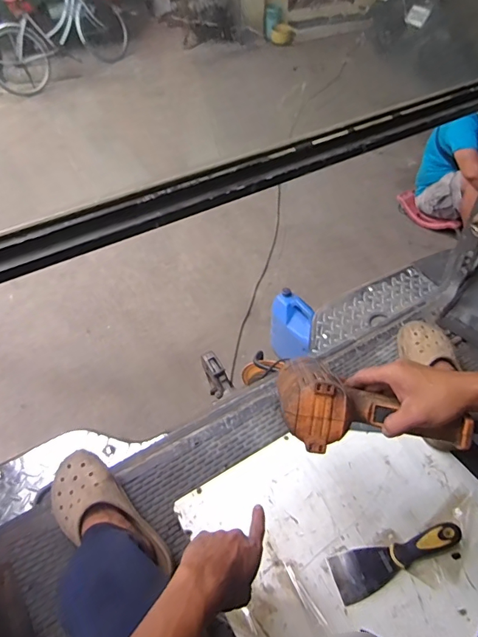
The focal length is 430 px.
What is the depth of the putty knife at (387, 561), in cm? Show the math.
Edges: (334, 582), (461, 534)
True size parallel to the image plane ≈ 20.3 cm
Apparent size = sqrt((461 - 334)^2 + (582 - 534)^2) = 136 px
Distance = focal length * true size / apparent size = 430 * 20.3 / 136 = 64.2 cm
